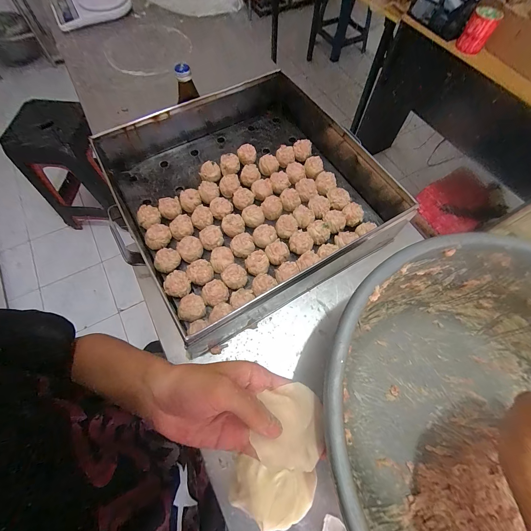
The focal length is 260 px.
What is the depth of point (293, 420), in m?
0.229
